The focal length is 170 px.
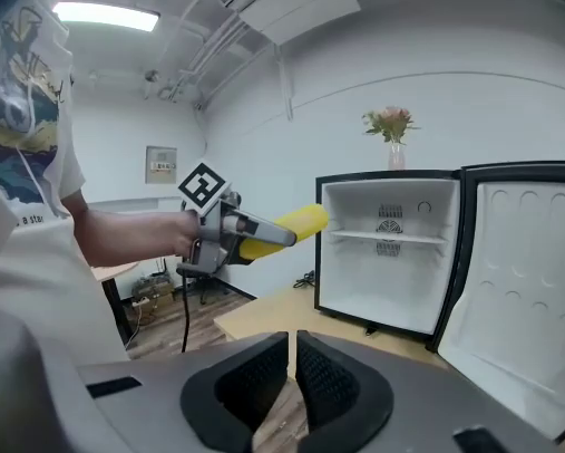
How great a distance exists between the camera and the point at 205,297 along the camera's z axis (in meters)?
2.158

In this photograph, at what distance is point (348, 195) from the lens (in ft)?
2.096

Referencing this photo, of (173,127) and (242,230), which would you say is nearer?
(242,230)

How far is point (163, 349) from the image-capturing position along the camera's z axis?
3.649 ft

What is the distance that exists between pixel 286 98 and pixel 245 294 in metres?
2.344

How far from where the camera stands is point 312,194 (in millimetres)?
1394

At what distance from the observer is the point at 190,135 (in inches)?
98.67

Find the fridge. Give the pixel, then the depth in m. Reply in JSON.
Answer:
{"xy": [387, 254], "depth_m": 0.576}

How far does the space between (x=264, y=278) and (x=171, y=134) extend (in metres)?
2.630

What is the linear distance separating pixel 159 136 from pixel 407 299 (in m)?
3.351

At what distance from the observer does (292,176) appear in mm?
1524

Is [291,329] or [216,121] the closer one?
[291,329]

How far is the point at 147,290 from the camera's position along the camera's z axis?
1.838 meters

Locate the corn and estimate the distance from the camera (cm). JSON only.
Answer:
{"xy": [290, 224], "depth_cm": 25.7}

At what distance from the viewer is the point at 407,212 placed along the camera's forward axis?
0.525 metres

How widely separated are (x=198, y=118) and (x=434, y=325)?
143.18 inches

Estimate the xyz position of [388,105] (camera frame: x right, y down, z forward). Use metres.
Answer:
(0.725, -0.880, 0.947)

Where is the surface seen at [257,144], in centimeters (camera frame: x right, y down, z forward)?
(-27.7, -91.6, 181.0)

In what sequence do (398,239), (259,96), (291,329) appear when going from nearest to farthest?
(398,239), (291,329), (259,96)
